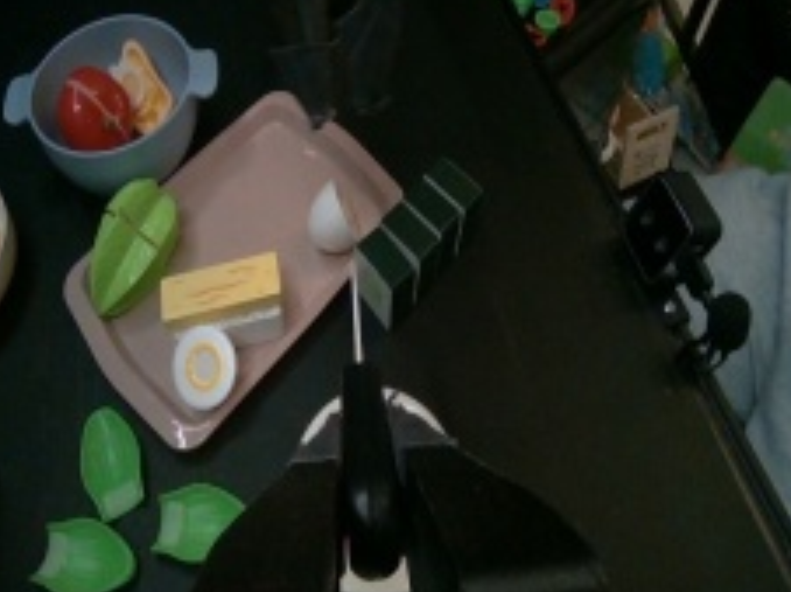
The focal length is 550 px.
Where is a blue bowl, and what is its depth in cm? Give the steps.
Position in the image: (190, 75)
Endpoints: (63, 42), (183, 155)
Span in pixels = √((183 - 63)² + (155 - 42)²) = 165 px
Physical span ≈ 12.0 cm
Distance = focal length · physical span / span in pixels = 550 · 12.0 / 165 = 40.0 cm
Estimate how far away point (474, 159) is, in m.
0.428
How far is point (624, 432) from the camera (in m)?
0.339
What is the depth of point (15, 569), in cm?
30.3
